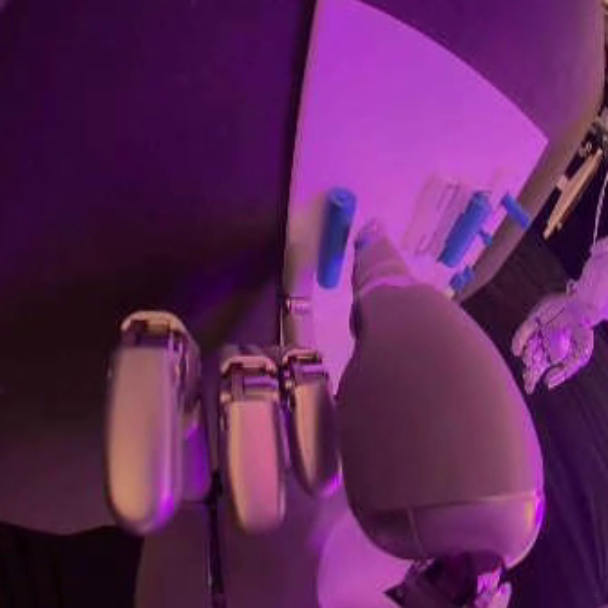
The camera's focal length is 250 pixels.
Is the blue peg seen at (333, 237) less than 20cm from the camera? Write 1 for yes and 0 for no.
1
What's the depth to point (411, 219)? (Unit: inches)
6.6in.
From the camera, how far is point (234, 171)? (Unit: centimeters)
8.7cm.
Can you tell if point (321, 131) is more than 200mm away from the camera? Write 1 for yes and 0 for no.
0
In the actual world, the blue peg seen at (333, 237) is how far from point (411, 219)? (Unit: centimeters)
8.6cm.
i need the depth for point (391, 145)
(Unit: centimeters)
11.4cm.
